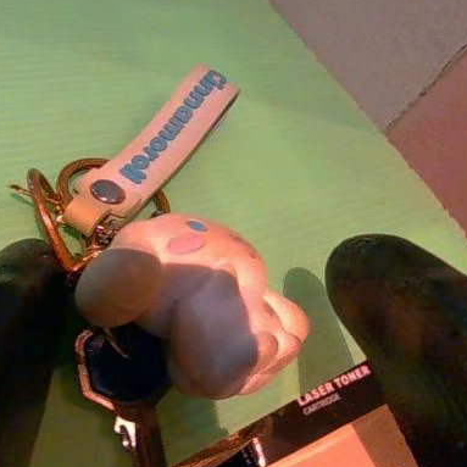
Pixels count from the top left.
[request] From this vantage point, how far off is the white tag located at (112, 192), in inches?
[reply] Somewhere near 4.3 inches.
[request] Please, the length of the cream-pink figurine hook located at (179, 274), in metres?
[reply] About 0.040 metres, I think.
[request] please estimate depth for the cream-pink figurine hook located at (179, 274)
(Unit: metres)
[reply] I'd say 0.090 metres.
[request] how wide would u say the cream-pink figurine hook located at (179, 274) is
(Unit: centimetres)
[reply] Around 2.6 centimetres across.
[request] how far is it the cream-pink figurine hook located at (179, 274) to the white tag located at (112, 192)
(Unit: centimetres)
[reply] I'd say 3.0 centimetres.
